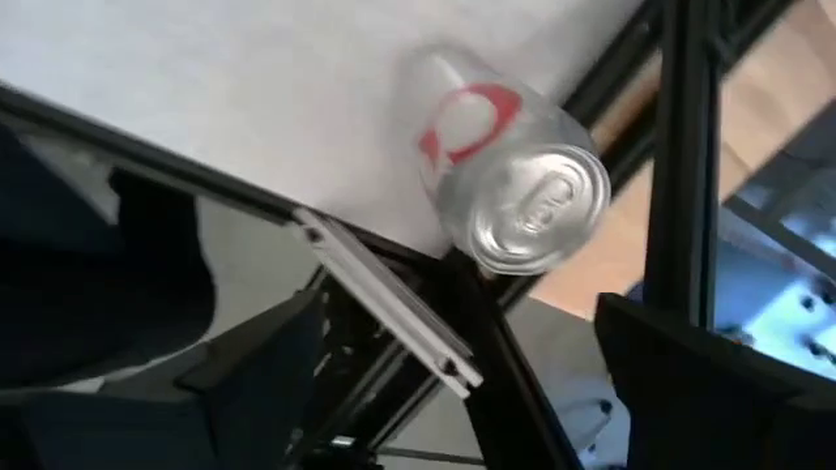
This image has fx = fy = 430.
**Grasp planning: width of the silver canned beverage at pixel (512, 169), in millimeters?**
about 58 millimeters

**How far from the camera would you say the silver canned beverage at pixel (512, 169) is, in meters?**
about 0.144 meters

